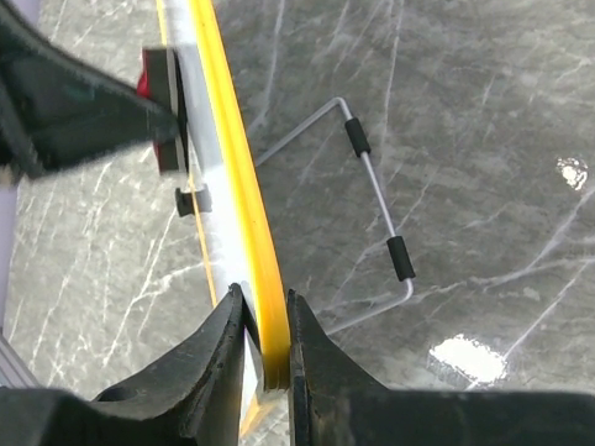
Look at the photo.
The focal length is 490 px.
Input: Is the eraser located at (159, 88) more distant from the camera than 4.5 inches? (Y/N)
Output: Y
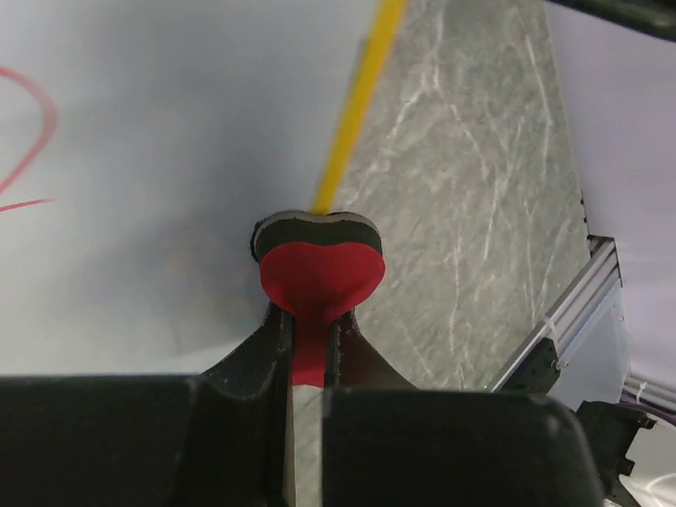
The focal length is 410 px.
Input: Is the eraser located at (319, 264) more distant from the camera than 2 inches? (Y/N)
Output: Y
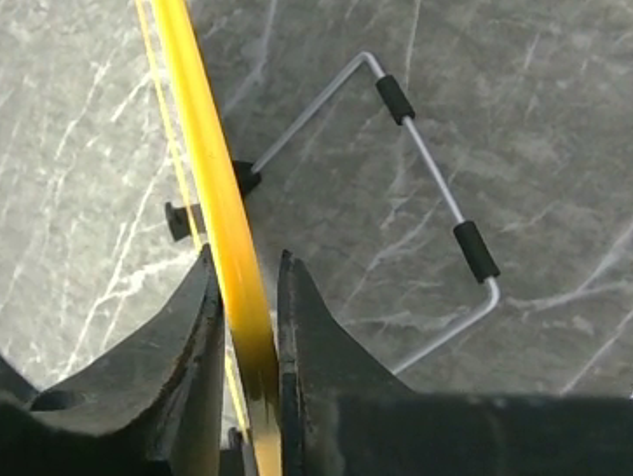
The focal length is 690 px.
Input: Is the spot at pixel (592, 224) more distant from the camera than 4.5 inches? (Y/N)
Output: Y
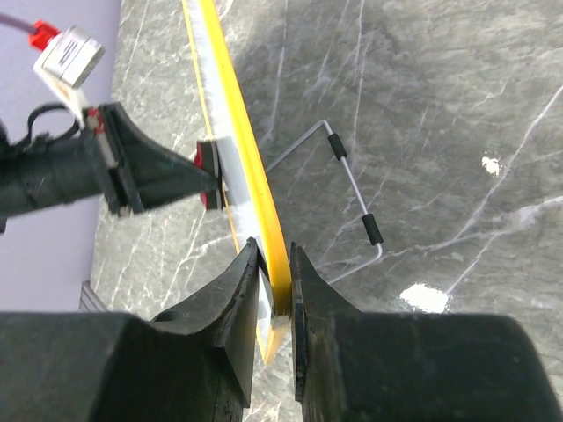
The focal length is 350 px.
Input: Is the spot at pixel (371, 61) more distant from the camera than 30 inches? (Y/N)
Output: N
